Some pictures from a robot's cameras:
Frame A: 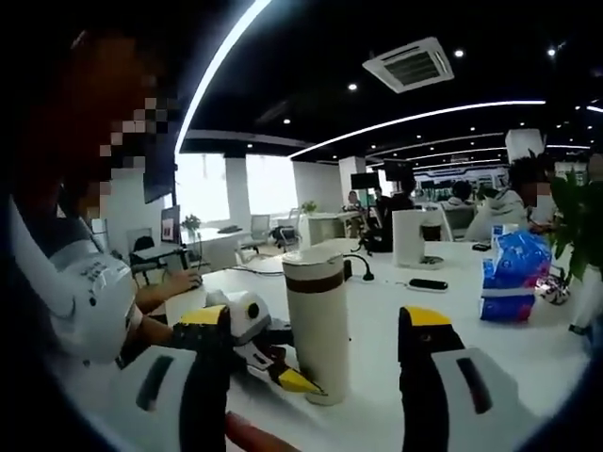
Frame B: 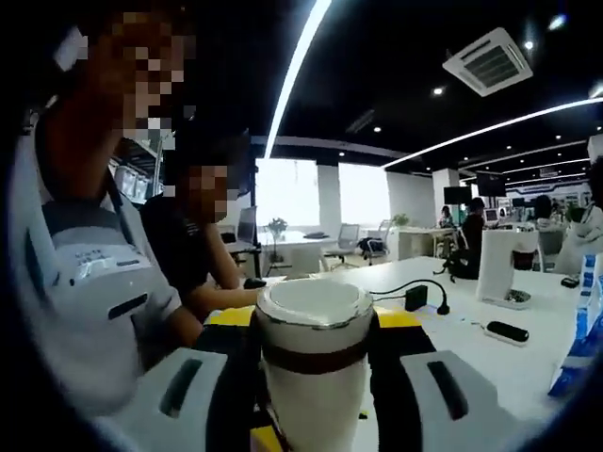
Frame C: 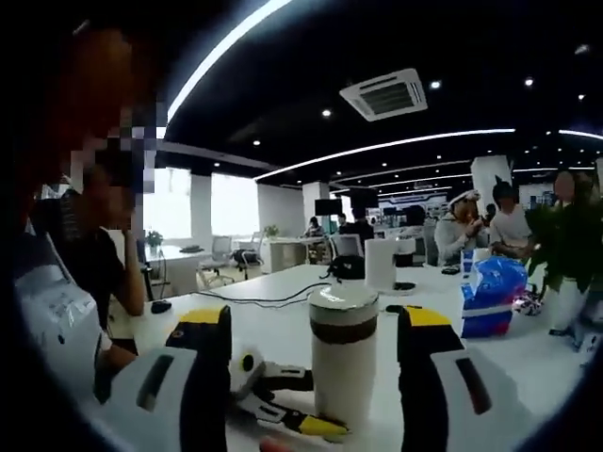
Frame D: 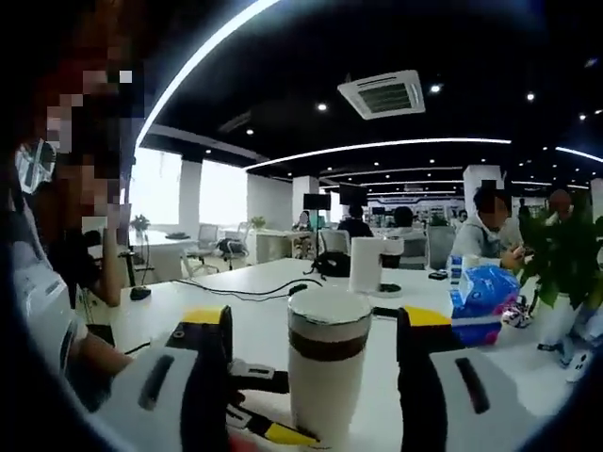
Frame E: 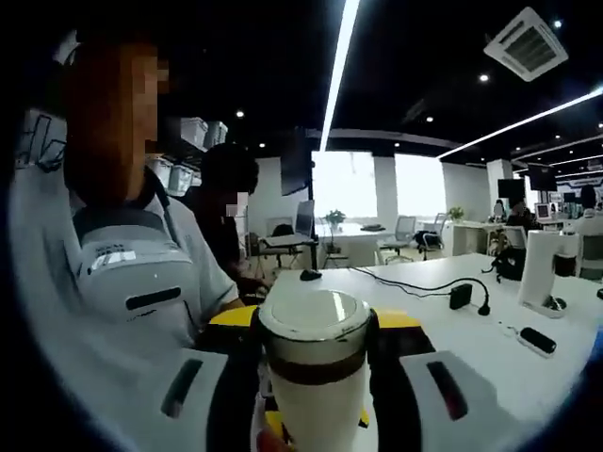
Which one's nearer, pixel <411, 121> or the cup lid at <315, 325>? cup lid at <315, 325>
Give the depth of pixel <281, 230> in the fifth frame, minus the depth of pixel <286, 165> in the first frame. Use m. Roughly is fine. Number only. -2.7
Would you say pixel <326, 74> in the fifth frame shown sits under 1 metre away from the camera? nope
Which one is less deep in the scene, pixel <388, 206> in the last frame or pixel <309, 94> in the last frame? pixel <309, 94> in the last frame
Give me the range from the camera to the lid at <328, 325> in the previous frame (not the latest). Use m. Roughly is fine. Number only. 0.1
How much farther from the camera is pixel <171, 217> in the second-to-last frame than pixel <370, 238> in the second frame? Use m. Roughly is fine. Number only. 0.7
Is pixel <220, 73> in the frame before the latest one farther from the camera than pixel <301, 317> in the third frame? yep
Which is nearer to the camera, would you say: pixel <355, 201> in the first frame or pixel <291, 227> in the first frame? pixel <291, 227> in the first frame
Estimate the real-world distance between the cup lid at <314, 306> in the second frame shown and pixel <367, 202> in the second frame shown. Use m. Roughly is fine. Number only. 5.6
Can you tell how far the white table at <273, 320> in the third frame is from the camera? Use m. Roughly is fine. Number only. 0.5
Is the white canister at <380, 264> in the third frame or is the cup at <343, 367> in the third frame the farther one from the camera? white canister
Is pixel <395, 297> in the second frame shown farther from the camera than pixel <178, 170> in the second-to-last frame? nope
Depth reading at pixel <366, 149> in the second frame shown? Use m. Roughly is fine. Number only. 4.7
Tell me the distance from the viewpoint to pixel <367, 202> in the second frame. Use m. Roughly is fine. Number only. 5.4
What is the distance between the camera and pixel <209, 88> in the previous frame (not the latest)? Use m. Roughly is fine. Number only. 2.3
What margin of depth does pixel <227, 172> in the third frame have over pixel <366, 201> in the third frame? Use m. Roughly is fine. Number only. 2.1
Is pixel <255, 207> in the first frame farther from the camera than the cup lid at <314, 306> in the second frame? yep
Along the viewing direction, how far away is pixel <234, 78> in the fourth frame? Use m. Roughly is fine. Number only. 2.2
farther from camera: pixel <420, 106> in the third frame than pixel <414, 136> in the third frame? nope
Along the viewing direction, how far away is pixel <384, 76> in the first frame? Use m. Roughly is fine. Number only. 2.0
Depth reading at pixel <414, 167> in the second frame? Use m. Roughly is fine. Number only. 5.5
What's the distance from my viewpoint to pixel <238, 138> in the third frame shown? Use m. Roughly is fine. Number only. 3.8
